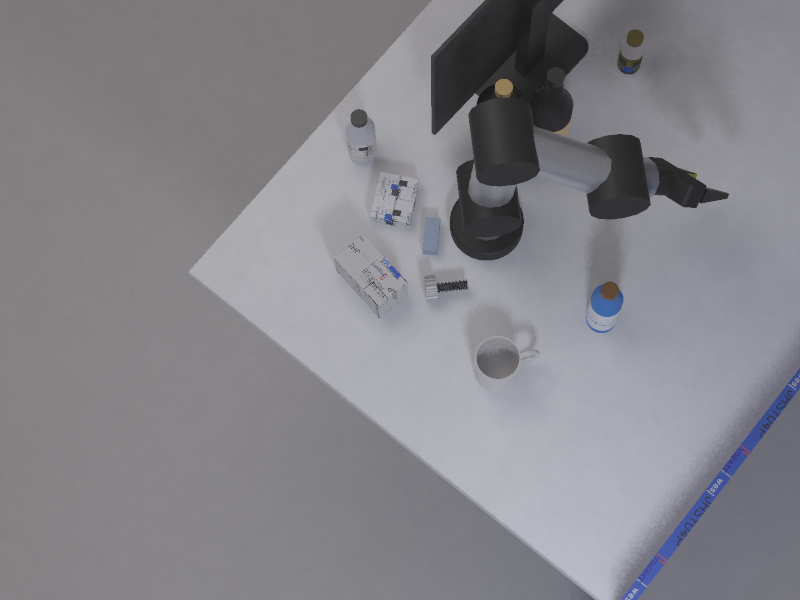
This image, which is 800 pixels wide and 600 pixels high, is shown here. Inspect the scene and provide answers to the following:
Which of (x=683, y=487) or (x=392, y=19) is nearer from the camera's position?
(x=683, y=487)

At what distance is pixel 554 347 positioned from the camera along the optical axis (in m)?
2.929

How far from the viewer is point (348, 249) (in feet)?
9.559

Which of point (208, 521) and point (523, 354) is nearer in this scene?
point (523, 354)

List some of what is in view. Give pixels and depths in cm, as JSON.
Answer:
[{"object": "bottle", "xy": [361, 138], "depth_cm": 293.1}]

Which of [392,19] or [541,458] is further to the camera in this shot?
[392,19]

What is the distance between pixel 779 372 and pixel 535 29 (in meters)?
0.743

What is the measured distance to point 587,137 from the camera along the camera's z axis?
3051mm

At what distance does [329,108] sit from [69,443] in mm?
1020

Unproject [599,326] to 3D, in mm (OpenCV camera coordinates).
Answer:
(351, 47, 2900)

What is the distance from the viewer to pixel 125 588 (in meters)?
3.682

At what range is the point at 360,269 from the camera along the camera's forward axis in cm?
290.2

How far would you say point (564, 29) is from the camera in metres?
3.109

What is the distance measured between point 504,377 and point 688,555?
0.994 meters

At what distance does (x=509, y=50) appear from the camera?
298.1cm

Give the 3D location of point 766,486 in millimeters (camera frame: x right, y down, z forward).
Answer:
(827, 421, 3721)

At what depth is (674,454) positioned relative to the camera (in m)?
2.865

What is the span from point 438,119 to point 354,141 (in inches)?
6.12
